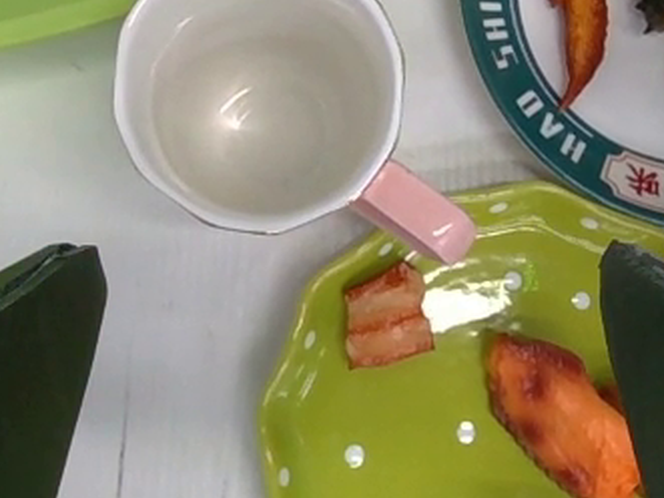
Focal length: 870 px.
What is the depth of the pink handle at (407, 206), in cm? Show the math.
True size ≈ 3.6 cm
Edges: (370, 182), (469, 248)
Apparent size = √((469 - 370)² + (248 - 182)²) = 119 px
Distance from the camera = focal length · true size / apparent size = 870 · 3.6 / 119 = 26.3 cm
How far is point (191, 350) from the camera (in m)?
0.35
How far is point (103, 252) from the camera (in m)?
0.35
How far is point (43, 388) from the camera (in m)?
0.12
